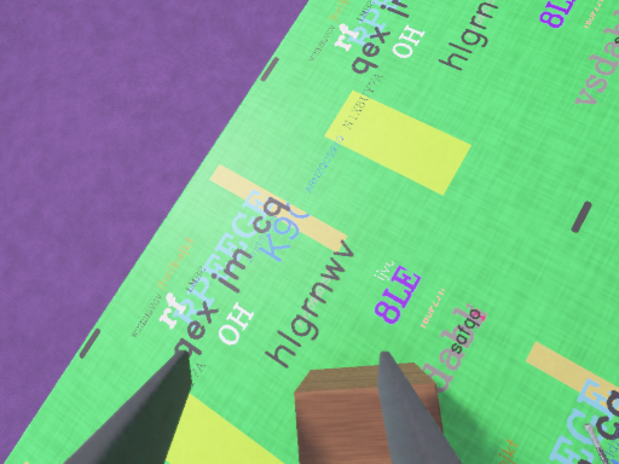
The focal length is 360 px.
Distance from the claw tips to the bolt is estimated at 18.5 centimeters.
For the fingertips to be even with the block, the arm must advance 2.1 centimeters.
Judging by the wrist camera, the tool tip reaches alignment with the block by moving down.
